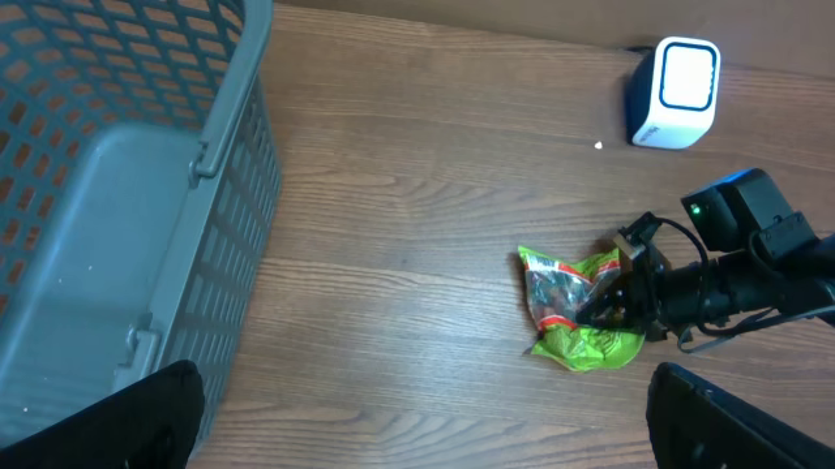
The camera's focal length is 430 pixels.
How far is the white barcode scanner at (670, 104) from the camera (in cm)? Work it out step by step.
Physical span: about 14.1 cm
Edge pixels: (666, 147), (677, 37)
Span in the image = sqrt((677 - 666)^2 + (147 - 37)^2) = 111 px
Depth = focal length * physical span / span in the image = 430 * 14.1 / 111 = 54.6 cm
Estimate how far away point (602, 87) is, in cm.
62.2
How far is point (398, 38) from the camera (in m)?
0.617
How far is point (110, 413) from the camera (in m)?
0.068
